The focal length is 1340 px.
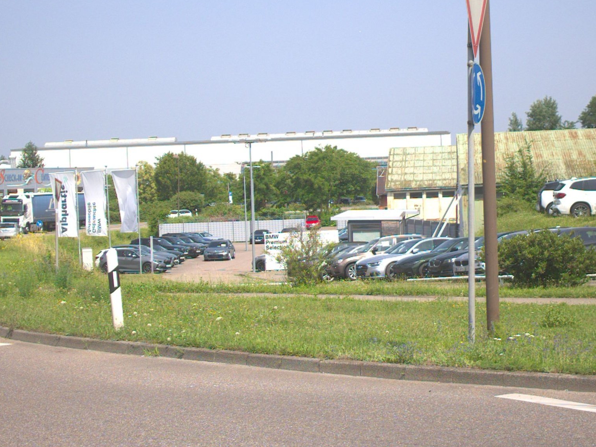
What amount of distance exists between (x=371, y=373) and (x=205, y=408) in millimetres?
2180

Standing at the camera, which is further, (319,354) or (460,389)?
(319,354)

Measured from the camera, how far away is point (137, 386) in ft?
39.4

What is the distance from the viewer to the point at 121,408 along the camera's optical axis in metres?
10.6

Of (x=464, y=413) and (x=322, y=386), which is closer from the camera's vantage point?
(x=464, y=413)

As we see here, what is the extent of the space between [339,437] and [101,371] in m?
4.71

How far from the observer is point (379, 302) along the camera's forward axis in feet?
80.1

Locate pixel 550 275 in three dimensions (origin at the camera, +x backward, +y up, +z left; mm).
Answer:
(-27269, -1051, -5149)

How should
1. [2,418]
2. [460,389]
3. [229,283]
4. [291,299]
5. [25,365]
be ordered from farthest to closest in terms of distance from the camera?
[229,283]
[291,299]
[25,365]
[460,389]
[2,418]

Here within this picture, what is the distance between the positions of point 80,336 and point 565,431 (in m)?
8.28

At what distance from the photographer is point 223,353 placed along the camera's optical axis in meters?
13.7

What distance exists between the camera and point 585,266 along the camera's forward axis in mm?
27058

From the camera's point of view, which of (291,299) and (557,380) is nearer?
(557,380)

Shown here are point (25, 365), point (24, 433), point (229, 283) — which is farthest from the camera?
point (229, 283)

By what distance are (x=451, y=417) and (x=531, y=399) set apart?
3.71 feet

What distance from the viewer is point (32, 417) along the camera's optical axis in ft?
33.9

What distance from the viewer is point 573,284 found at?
89.2 feet

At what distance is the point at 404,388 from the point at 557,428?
2.42m

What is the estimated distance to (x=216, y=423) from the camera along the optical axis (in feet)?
31.6

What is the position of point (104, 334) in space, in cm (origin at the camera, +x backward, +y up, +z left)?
(-1563, -129, 225)

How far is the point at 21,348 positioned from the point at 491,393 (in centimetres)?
680

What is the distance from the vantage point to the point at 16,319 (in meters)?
18.3

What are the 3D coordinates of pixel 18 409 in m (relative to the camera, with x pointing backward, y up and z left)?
(-10.66, -1.46, 2.21)
